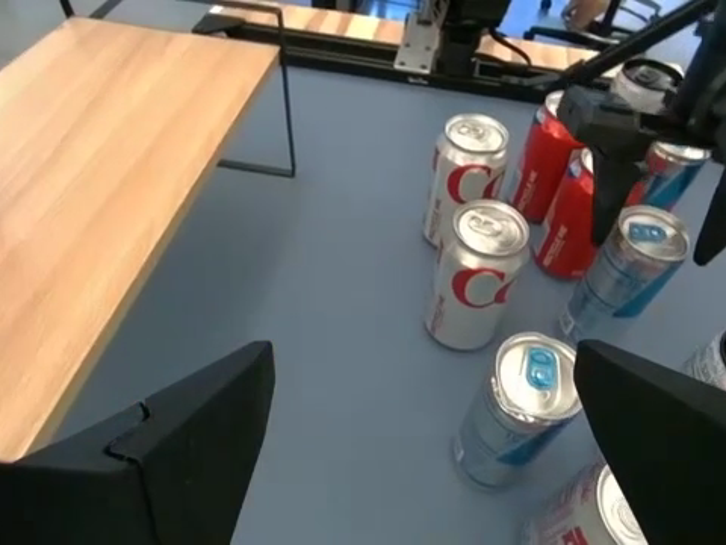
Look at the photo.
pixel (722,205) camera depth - 33.9 cm.
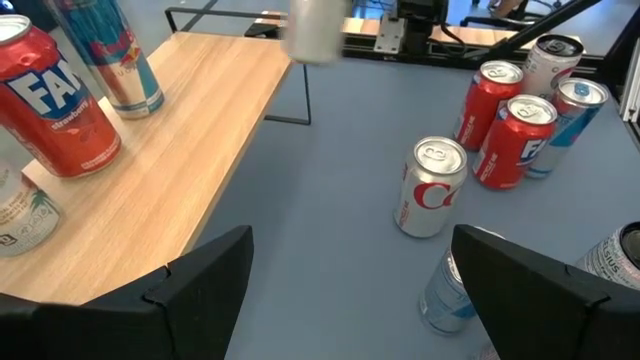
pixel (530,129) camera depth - 37.8 cm.
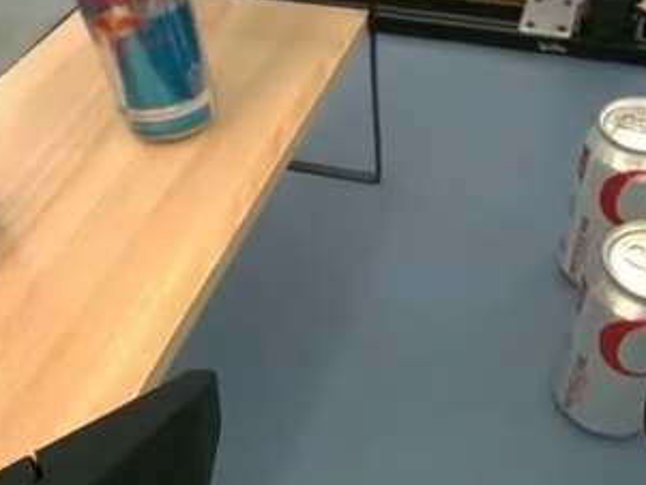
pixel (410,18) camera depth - 74.9 cm.
